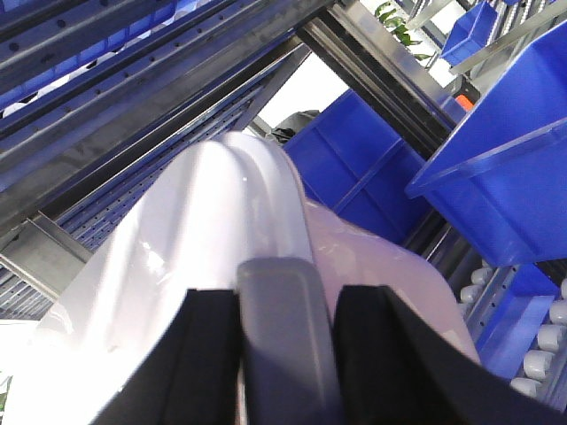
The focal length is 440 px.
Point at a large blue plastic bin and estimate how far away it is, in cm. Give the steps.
Location: (355, 164)
Edges: (311, 123), (414, 226)
Span in pixels = √((414 − 311)² + (226 − 123)²) = 146 px
Real span ≈ 30.8 cm
Distance = focal length × real span ÷ span in pixels = 440 × 30.8 ÷ 146 = 92.8 cm
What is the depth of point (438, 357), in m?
0.078
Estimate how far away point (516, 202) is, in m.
0.515
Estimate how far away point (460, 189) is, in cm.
56.4
